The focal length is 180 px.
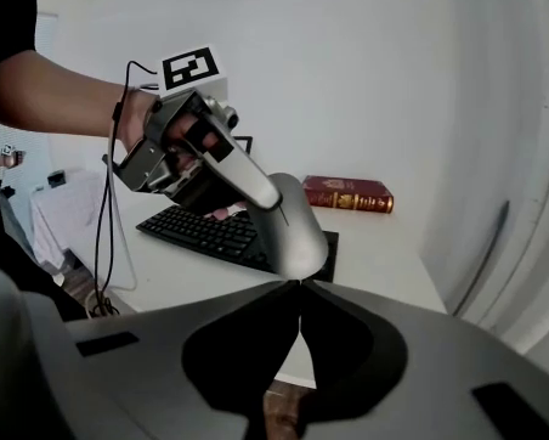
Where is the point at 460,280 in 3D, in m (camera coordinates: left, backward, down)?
(-0.874, -0.616, 0.334)

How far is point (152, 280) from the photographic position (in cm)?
27.4

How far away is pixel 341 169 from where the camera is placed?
615mm

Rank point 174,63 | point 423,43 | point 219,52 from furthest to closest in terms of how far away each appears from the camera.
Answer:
point 219,52, point 423,43, point 174,63

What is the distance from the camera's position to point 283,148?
0.660 m

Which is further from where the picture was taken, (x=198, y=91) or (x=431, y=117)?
(x=431, y=117)

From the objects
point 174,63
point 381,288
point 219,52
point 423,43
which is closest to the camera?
point 174,63

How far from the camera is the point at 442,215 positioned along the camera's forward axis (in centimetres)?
54.0

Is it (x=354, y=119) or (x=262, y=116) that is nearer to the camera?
(x=354, y=119)

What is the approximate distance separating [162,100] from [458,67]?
82.6cm

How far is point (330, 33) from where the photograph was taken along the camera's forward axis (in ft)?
1.351

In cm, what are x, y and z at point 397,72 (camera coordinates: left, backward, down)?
(-39.2, -39.7, -47.7)

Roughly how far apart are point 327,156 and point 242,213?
385mm

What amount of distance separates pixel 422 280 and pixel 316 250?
8.71 inches

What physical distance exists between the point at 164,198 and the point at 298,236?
1.951ft

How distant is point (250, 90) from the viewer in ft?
1.973

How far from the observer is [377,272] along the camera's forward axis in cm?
26.5

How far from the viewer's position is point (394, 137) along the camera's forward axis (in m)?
0.500

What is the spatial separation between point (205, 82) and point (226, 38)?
0.734 m

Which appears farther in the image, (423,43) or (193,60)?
(423,43)

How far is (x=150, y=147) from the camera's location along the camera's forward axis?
0.144 metres

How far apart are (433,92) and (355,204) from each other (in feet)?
1.586

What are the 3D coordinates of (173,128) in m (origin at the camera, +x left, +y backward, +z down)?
(0.093, -0.143, -0.077)
